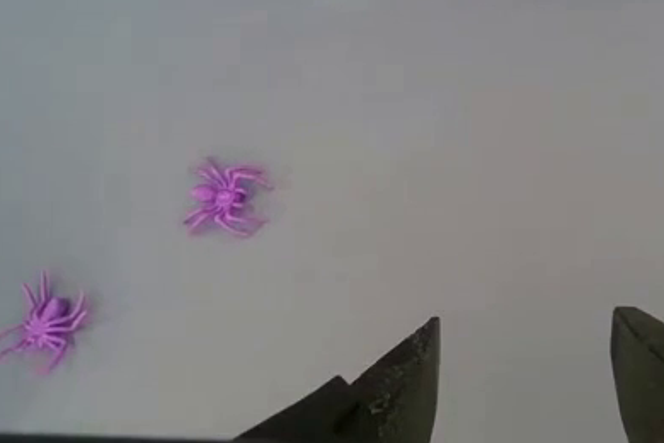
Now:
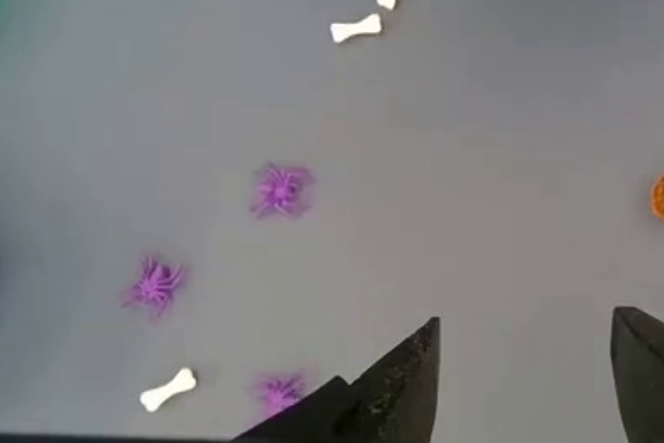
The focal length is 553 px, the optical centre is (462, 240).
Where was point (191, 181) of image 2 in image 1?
[101, 180]
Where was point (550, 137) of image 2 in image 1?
[606, 132]
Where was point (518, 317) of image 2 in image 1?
[556, 394]
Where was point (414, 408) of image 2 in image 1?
on the gripper
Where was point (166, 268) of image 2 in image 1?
[63, 303]
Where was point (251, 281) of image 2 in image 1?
[179, 326]
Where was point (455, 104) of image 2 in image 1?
[471, 82]
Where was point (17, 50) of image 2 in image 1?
out of view
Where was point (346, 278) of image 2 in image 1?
[312, 327]
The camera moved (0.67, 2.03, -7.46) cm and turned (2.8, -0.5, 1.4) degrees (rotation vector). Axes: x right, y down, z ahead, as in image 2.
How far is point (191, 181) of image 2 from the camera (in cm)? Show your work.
Same point in image 1: (101, 180)
Lens distortion: small
Corrected for the turn = (101, 180) rotated by (-2.8, 0.5, -1.4) degrees = (108, 216)
Shift in x = 108 - 191 = -83 px
Pixels from centre = 108 - 462 = -354 px
Depth = (focal length * move right - pixels from centre * move ahead) / shift = (553 * 0.67 - (-354) * (-7.46)) / (-83) = (370.51 - 2640.84) / (-83) = -2270.33 / (-83) = 27.4 cm
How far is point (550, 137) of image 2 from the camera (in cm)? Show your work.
Same point in image 1: (606, 132)
Lens distortion: small
Corrected for the turn = (606, 132) rotated by (-2.8, 0.5, -1.4) degrees = (608, 156)
Shift in x = 608 - 550 = 58 px
Pixels from centre = 608 - 462 = 146 px
Depth = (focal length * move right - pixels from centre * move ahead) / shift = (553 * 0.67 - 146 * (-7.46)) / 58 = (370.51 - (-1089.16)) / 58 = 1459.67 / 58 = 25.2 cm
